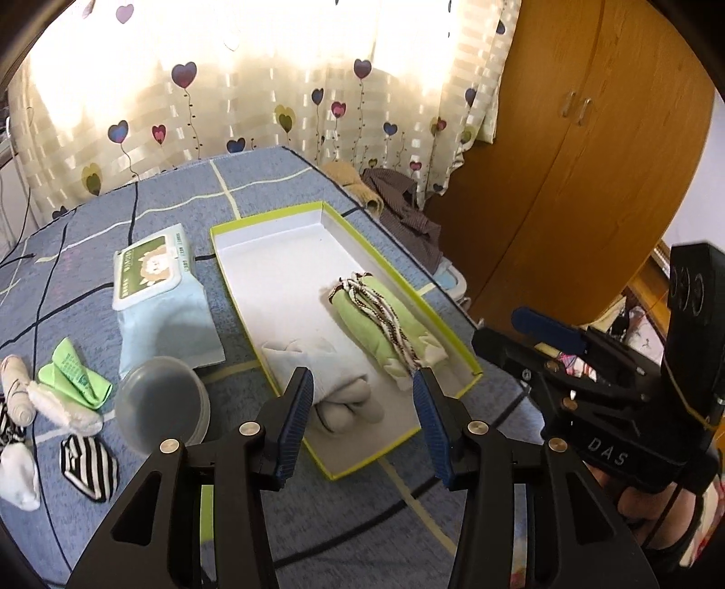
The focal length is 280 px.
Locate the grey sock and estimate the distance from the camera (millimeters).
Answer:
(349, 400), 184 millimeters

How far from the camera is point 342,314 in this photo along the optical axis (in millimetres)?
248

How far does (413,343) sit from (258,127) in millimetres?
624

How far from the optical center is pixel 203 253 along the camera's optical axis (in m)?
0.294

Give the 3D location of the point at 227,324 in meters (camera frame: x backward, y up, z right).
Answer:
(-0.242, -0.019, -0.125)

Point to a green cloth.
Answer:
(73, 372)

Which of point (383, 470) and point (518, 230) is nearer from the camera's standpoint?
point (383, 470)

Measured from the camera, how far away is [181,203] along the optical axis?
35.6 cm

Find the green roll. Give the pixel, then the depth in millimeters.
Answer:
[385,326], 224 millimeters

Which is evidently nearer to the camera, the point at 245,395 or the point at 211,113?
the point at 245,395

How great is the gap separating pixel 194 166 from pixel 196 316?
437mm

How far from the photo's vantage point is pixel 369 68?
1.891 ft

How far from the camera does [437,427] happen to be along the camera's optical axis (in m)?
0.082

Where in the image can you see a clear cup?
(159, 403)

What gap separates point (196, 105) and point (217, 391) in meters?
0.605

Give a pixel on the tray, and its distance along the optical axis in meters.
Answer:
[268,227], 0.321 meters

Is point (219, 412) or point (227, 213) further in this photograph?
point (227, 213)

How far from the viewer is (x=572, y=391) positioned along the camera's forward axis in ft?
0.301

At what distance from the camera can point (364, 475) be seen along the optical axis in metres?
0.180

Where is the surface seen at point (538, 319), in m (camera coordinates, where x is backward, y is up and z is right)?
(-0.168, -0.011, 0.126)

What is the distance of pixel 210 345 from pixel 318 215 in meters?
0.234

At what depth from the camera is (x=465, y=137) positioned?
2.471 ft

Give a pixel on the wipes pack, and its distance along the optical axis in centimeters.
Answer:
[159, 299], 16.6 centimeters
